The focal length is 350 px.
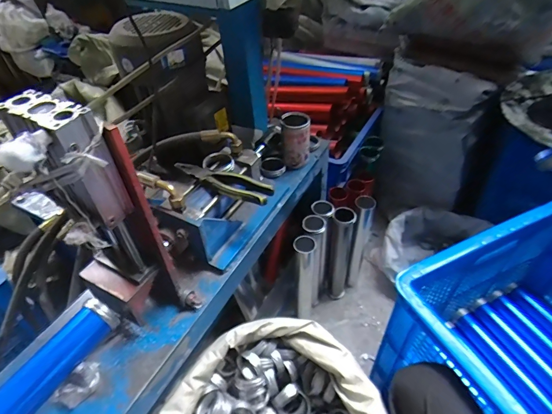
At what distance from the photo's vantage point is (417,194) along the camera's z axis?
1146 mm

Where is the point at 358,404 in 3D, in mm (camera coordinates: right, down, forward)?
(128, 306, 543)

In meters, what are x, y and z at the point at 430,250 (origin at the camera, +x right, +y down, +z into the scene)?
(0.509, 0.143, 1.157)

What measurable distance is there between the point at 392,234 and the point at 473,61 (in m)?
0.504

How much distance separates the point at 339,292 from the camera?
1.107 m

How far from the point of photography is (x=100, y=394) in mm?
468

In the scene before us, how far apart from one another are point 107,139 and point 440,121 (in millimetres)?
902

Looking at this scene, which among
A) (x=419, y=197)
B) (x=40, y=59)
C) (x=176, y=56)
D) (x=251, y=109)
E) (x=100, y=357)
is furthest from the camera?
(x=40, y=59)

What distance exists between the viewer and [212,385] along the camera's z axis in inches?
23.95

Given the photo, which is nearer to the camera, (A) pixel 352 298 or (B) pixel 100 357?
(B) pixel 100 357

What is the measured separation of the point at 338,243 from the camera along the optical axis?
946 millimetres

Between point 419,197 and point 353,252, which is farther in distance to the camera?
point 419,197

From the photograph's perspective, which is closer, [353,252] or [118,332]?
[118,332]

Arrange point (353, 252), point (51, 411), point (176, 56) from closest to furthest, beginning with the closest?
1. point (51, 411)
2. point (176, 56)
3. point (353, 252)

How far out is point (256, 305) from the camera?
100.4cm

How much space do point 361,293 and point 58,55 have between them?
63.52 inches

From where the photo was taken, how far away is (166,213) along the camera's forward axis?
22.52 inches

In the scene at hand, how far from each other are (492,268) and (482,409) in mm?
355

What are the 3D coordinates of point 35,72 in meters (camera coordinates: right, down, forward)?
(-1.105, -0.619, 1.611)

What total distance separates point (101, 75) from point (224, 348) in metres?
1.065

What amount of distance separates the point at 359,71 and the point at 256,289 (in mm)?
730

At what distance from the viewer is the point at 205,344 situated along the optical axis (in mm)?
1027

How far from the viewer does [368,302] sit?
108.2 cm
